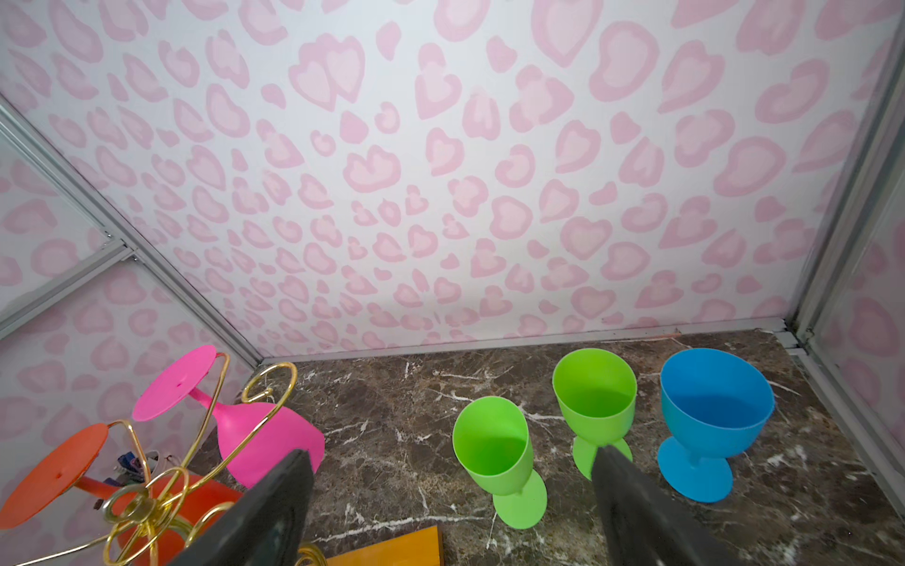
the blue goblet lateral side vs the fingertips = Right.
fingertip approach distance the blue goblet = 18.2 centimetres.
